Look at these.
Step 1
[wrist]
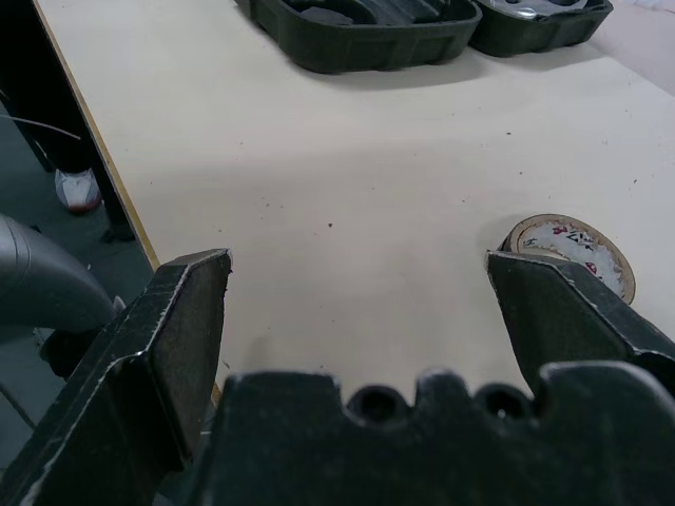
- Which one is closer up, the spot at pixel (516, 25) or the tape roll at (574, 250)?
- the tape roll at (574, 250)
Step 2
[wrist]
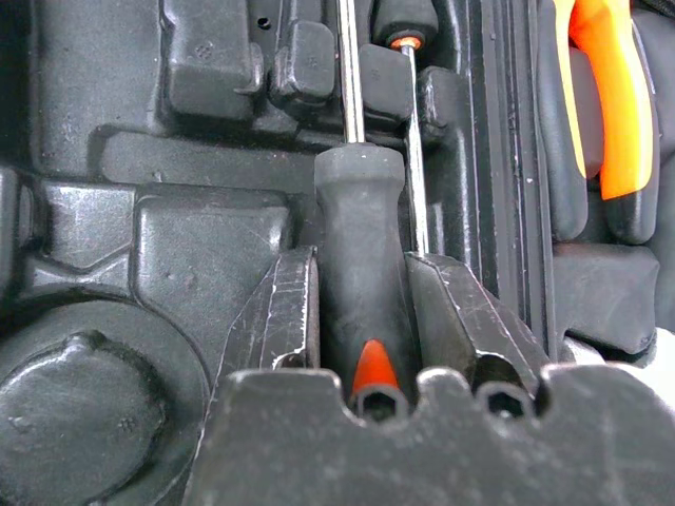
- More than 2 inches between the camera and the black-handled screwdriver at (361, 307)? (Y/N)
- Y
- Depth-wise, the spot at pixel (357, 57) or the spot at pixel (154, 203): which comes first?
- the spot at pixel (154, 203)
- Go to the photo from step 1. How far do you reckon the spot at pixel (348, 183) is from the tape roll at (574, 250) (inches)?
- 3.9 inches
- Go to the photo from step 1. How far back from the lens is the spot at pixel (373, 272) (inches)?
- 6.2 inches
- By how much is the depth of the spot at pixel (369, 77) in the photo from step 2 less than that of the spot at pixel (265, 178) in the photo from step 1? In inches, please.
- 2.6 inches
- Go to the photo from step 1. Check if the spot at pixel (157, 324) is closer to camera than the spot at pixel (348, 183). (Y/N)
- Y
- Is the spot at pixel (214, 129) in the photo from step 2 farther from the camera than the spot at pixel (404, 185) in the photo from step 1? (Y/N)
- N
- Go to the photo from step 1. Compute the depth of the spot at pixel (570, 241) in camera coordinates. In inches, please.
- 6.9 inches
